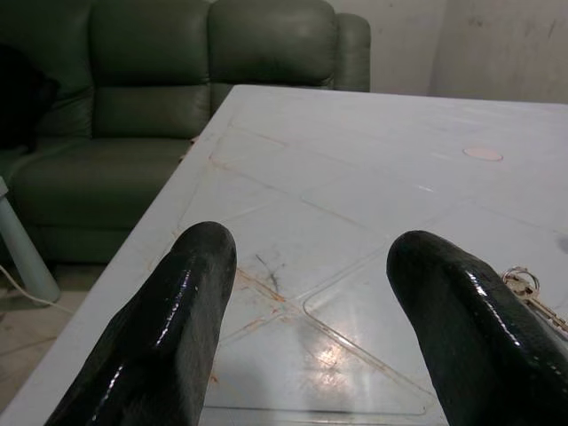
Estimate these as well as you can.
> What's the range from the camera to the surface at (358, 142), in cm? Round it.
51 cm
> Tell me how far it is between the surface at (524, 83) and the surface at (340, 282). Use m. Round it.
1.14 m
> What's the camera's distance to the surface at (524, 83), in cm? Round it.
106 cm
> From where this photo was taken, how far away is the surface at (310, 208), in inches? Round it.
13 in
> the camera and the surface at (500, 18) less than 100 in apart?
yes
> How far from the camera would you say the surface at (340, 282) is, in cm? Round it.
25 cm
